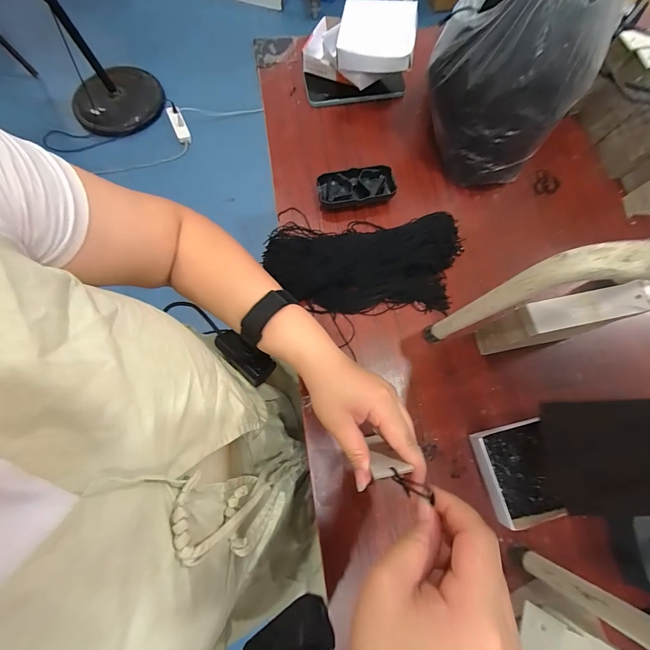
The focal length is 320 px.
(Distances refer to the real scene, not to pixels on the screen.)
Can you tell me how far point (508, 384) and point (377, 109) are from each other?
1.554ft

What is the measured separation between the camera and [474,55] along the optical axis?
1.193 ft

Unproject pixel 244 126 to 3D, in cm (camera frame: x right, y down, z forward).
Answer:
(-35.2, -86.6, 139.0)

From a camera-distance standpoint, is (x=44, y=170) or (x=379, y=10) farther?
(x=379, y=10)

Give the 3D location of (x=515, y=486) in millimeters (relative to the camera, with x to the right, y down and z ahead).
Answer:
(217, 185, 363)

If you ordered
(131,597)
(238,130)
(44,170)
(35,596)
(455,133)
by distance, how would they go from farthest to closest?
1. (238,130)
2. (455,133)
3. (44,170)
4. (131,597)
5. (35,596)

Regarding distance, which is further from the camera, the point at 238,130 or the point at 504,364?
the point at 238,130

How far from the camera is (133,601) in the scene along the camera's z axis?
15.9 cm

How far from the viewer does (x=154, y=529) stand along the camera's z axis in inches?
7.01

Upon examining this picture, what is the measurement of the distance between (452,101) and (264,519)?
511 mm

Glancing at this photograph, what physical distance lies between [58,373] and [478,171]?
0.516m

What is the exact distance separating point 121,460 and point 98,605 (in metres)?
0.063

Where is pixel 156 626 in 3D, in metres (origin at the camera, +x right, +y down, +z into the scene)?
(-0.087, 0.156, 0.165)

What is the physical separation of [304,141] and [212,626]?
1.957 feet

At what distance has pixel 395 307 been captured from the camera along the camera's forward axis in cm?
42.7

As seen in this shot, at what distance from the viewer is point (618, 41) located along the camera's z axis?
0.439 m

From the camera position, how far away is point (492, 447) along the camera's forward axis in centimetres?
37.6

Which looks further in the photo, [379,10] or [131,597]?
[379,10]

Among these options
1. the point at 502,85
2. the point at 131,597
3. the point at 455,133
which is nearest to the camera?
the point at 131,597

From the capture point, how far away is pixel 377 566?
0.176 meters

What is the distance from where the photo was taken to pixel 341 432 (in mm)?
273

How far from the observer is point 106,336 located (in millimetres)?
191

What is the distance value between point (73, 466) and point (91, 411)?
0.088ft
